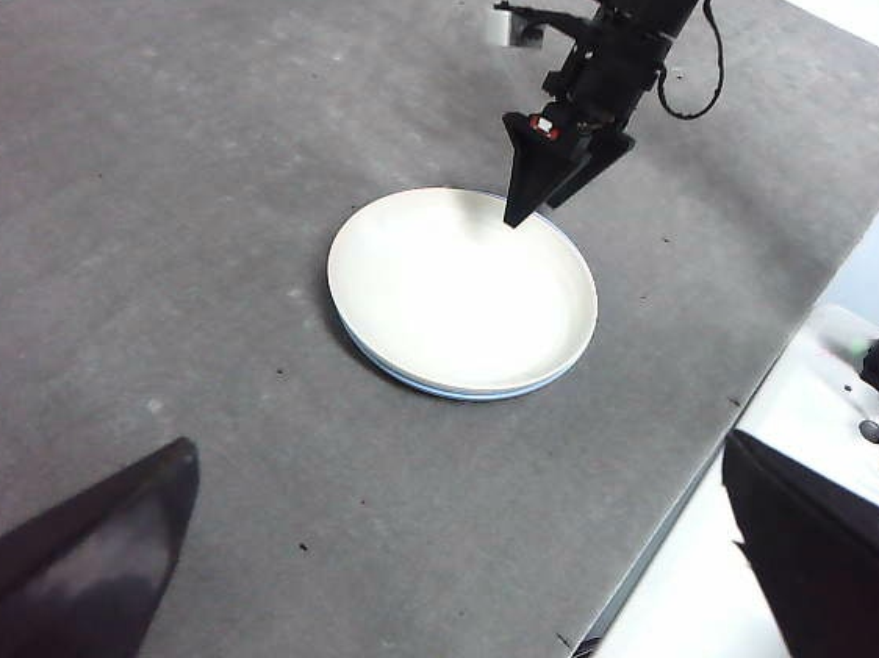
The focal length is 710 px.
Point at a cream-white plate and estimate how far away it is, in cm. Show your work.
Pixel: (460, 291)
Opposite edges: (329, 279), (596, 308)
Apparent size = sqrt((596 - 329)**2 + (308 - 279)**2) = 269 px
Physical size ~ 20.0 cm
Distance = focal length * physical size / apparent size = 710 * 20.0 / 269 = 52.8 cm
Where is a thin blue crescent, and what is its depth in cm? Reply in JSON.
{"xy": [423, 382], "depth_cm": 48.6}
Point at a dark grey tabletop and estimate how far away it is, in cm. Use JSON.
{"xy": [157, 174], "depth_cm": 58.9}
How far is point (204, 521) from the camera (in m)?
0.419
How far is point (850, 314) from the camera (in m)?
0.596
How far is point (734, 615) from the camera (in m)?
0.431
